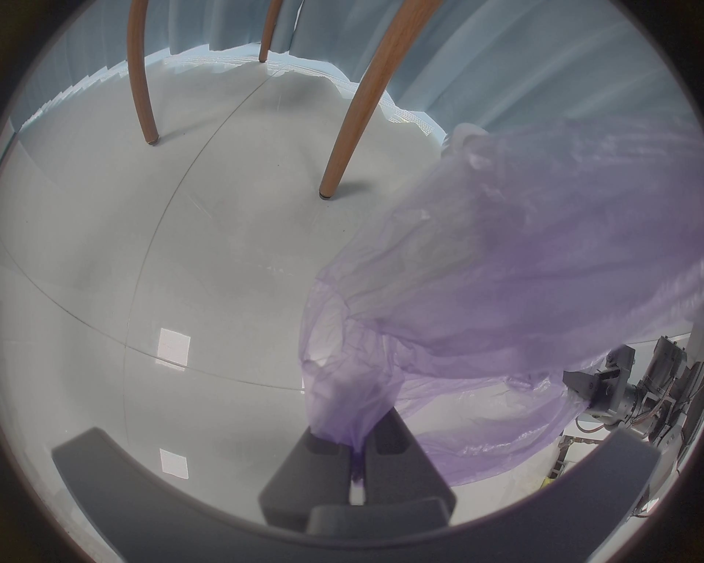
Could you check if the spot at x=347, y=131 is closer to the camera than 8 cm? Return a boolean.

False

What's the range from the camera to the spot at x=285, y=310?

26.3 cm.

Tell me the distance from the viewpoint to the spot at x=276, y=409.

23.0 cm.

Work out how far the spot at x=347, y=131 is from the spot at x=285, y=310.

25.1 cm.

